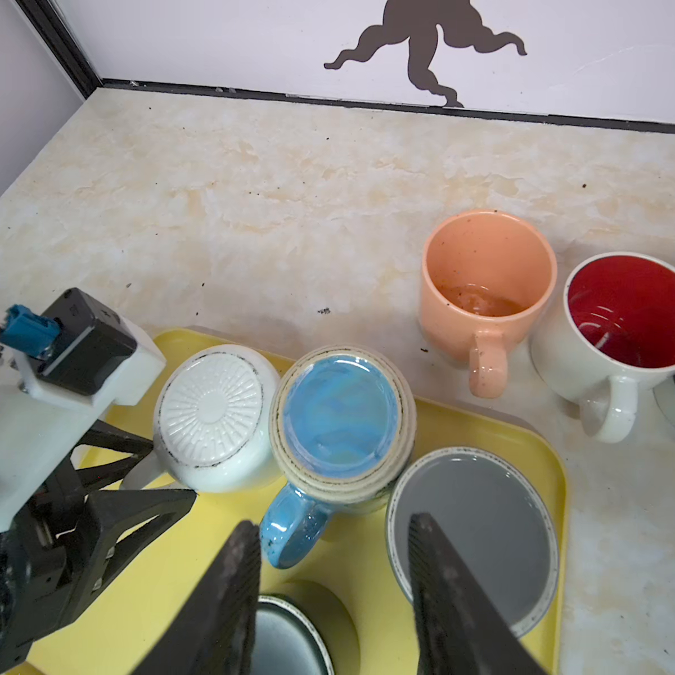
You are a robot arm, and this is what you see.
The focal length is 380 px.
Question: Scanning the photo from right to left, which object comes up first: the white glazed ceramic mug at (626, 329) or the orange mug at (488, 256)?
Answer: The white glazed ceramic mug

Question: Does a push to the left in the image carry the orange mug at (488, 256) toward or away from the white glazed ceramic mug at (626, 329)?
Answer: Away from

